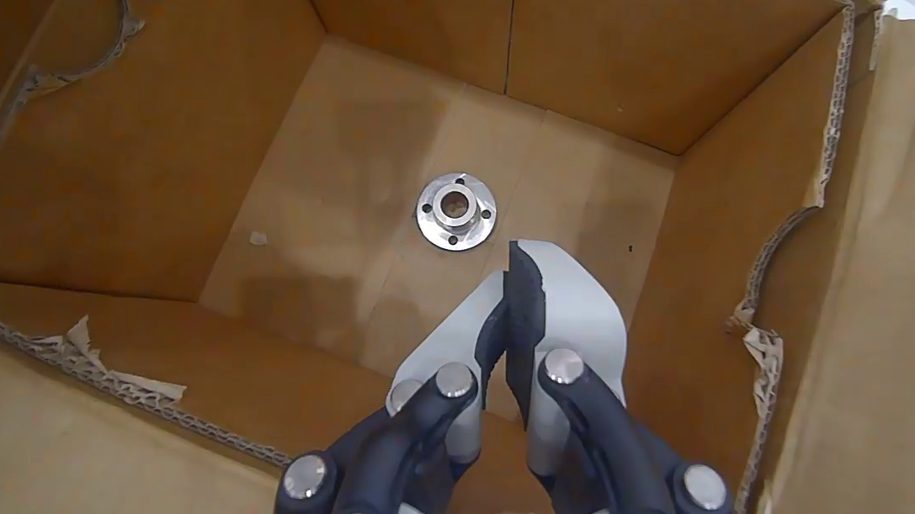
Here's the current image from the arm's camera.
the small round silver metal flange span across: 0.056 metres.
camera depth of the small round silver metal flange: 0.290 metres.
